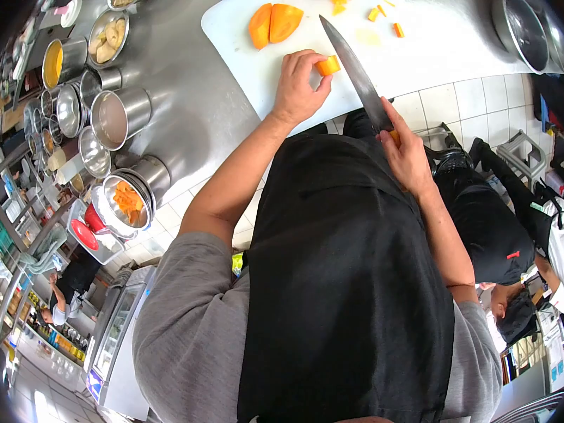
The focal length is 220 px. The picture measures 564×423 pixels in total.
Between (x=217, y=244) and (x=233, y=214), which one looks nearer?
(x=217, y=244)

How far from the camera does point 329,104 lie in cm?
38.8

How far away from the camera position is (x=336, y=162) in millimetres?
442

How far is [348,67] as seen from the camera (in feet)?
0.982

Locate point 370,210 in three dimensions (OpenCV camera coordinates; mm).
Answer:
(120, -2, 275)

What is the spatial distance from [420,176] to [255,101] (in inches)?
13.53

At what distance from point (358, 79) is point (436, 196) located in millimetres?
243

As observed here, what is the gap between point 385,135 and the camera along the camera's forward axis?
335mm

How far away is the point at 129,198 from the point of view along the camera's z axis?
455 millimetres

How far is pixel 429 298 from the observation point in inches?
7.30

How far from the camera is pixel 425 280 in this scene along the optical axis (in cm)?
20.6

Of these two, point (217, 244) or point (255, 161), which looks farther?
point (255, 161)

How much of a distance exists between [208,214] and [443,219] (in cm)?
40.4

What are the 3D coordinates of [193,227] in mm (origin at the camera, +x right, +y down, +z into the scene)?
(-143, 25, 326)

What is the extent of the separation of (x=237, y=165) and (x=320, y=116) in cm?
19.8

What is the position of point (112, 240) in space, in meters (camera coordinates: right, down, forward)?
(-1.060, 0.172, 1.035)

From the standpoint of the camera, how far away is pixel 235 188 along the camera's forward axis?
356mm

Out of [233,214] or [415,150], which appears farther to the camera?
[233,214]

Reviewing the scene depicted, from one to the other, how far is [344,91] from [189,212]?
1.213 feet

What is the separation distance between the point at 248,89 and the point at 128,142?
389 millimetres

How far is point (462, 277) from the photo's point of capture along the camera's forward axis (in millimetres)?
279
